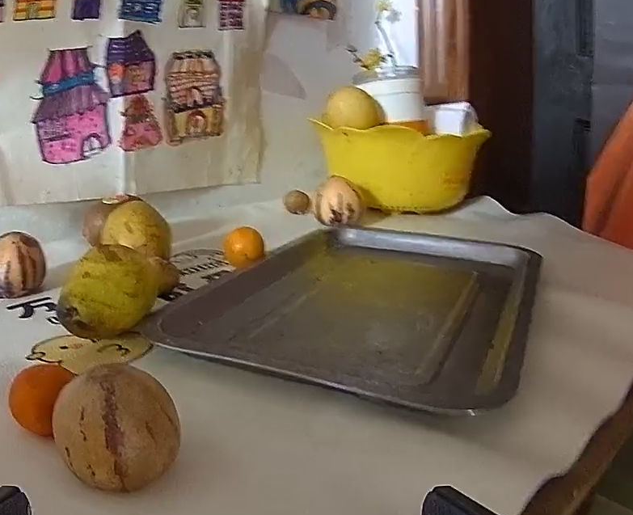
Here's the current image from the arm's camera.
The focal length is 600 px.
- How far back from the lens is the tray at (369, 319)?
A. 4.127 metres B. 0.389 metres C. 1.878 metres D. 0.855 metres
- B. 0.389 metres
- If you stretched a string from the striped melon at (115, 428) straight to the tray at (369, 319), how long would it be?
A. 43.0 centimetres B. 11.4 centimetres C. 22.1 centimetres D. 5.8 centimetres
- C. 22.1 centimetres
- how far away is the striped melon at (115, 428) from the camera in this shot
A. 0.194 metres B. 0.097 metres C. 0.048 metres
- A. 0.194 metres
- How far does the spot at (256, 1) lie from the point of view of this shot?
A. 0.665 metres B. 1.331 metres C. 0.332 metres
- A. 0.665 metres
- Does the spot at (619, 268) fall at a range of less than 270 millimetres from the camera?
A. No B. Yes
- A. No
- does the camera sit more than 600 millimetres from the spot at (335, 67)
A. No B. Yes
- B. Yes
